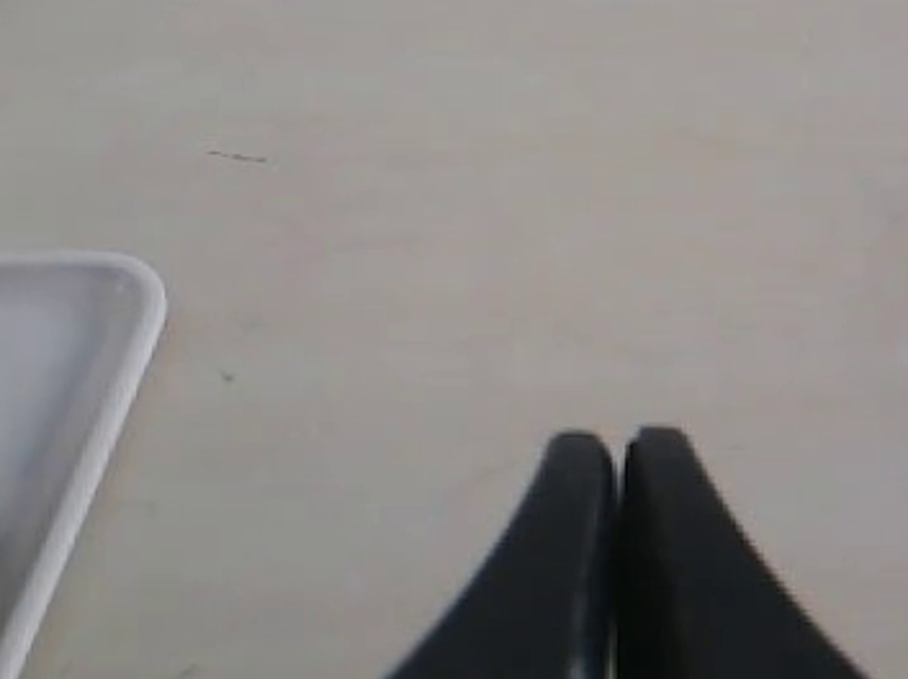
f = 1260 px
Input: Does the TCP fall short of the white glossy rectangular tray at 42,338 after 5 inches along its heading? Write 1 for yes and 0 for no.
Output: 1
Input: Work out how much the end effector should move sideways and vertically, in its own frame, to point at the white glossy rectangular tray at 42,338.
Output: It's 0.169 metres to the left and 0.102 metres down.
